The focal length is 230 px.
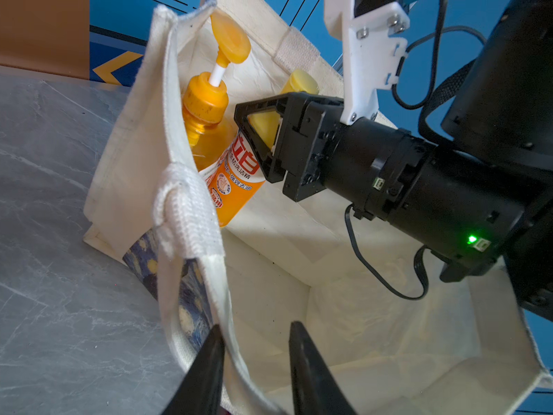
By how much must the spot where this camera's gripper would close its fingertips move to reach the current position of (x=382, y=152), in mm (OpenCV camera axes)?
(76, -83, 61)

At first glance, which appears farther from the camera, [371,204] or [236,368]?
[371,204]

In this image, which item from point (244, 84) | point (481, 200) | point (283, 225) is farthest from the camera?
point (283, 225)

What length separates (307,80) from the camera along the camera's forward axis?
0.209m

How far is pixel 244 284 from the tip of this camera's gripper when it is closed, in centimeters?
28.5

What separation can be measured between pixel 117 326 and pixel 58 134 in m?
0.267

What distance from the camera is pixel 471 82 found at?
129 millimetres

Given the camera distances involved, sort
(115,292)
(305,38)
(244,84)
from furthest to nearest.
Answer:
(115,292) > (244,84) > (305,38)

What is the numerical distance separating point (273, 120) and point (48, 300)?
0.292 m

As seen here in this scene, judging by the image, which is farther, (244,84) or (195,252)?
(244,84)

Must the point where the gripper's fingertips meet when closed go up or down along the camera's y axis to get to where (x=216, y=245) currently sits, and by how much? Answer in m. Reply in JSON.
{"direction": "up", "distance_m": 0.036}

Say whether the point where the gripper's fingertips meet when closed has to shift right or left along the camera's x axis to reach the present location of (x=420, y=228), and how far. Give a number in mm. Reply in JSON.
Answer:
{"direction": "right", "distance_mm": 98}

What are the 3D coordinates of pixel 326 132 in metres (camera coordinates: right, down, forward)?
(0.034, -0.048, 0.162)

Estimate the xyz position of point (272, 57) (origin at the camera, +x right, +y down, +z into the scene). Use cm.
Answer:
(-0.5, -13.5, 22.1)

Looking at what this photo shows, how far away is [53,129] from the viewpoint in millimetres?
308

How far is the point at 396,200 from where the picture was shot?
159 mm

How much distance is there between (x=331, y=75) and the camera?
0.228 meters

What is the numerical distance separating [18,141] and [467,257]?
480mm

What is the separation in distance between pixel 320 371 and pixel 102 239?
1.035ft

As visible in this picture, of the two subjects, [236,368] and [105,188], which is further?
[105,188]

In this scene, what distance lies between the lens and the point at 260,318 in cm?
36.0

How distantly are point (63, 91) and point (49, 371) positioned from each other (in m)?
0.366

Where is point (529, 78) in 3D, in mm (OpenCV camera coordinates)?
(111, -53, 111)

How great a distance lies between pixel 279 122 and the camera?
0.193 meters

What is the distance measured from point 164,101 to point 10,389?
290 mm

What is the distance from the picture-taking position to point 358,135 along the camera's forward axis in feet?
0.538

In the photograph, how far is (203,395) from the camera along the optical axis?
60 millimetres
